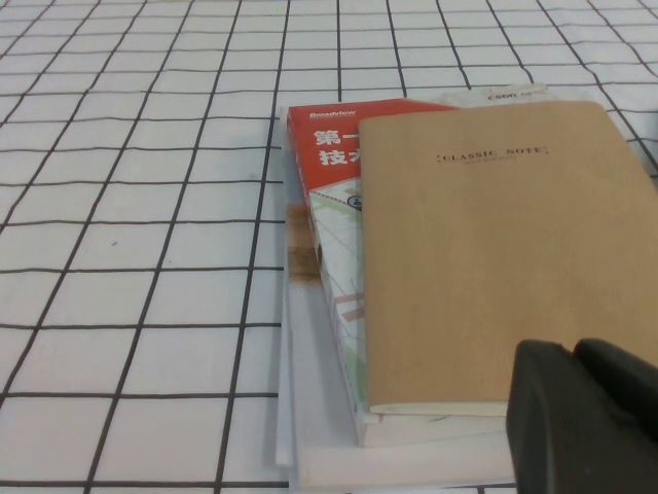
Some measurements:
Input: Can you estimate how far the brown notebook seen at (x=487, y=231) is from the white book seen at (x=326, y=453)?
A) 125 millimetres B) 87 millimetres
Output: A) 125 millimetres
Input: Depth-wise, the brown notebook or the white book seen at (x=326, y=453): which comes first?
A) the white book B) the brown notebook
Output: A) the white book
